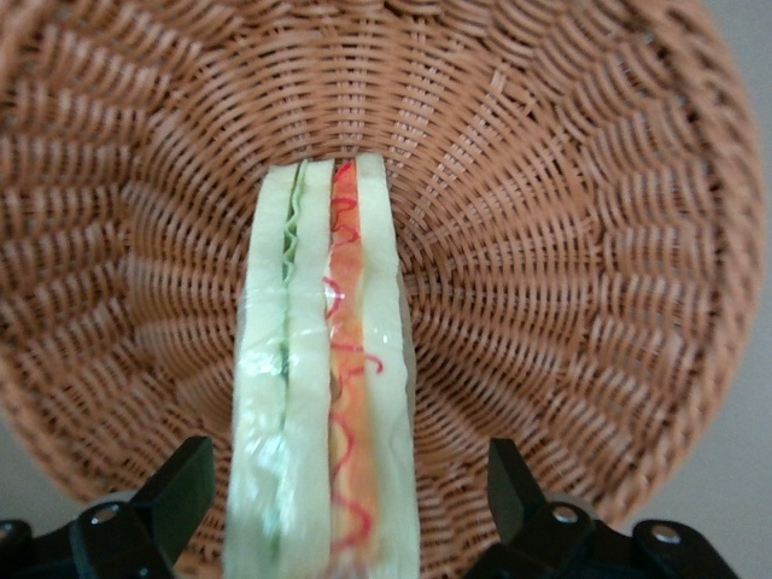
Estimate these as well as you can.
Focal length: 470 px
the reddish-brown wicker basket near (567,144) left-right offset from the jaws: 0.09 m right.
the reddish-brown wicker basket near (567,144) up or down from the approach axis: Up.
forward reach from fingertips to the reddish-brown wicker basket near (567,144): 0.05 m.
